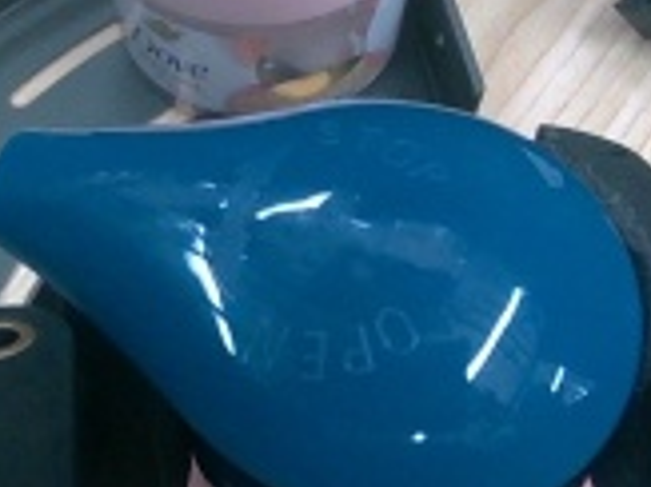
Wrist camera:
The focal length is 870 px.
Input: How far apart, point to point, are the spot at x=385, y=345 and the blue cap near x=345, y=329 in cm?
Output: 0.3 cm
Input: How far away from the viewer does the blue cap near x=345, y=329 sit in cm?
Output: 6.9 cm
Input: Give me the range from the camera to the spot at x=497, y=433. Measure in cm.
Output: 6.8 cm
Input: Find the depth of the spot at x=425, y=125. Measure in cm.
Output: 7.9 cm
Input: What is the Euclidean distance between the spot at x=217, y=425 and the spot at x=425, y=125 in cm?
Output: 3.2 cm
Input: The spot at x=649, y=97 vs the spot at x=217, y=425: how much deeper into the scene is the first in cm?
Output: 20.7 cm
